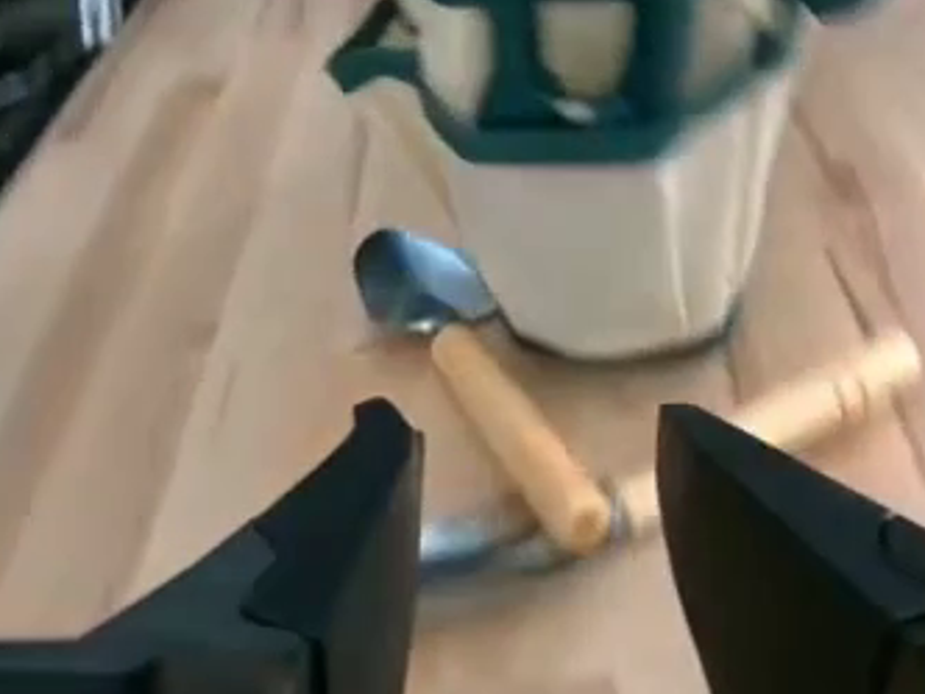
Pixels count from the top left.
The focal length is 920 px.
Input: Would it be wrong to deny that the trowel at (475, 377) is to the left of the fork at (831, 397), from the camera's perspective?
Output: yes
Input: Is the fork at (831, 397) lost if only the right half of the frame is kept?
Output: no
